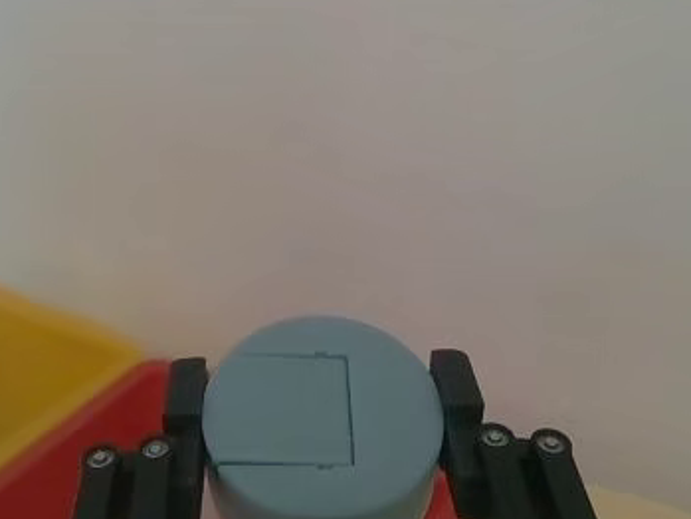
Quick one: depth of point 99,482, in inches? 5.6 in
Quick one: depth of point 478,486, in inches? 5.9 in
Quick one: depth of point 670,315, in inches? 13.8 in
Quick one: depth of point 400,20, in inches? 13.8 in
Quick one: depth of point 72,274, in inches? 20.9 in
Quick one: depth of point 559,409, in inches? 15.6 in
